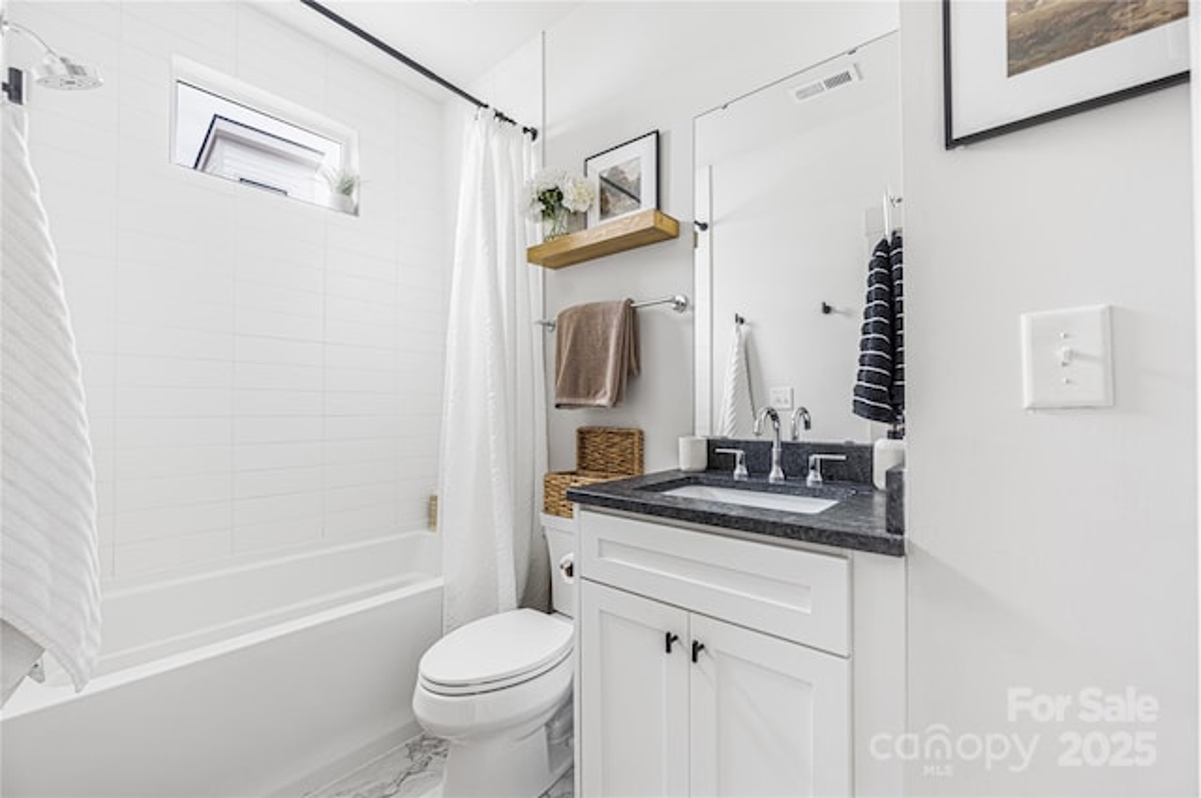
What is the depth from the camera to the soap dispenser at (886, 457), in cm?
117.7
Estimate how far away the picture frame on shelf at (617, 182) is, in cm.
185.2
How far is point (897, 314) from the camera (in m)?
1.02
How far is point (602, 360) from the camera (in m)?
1.84
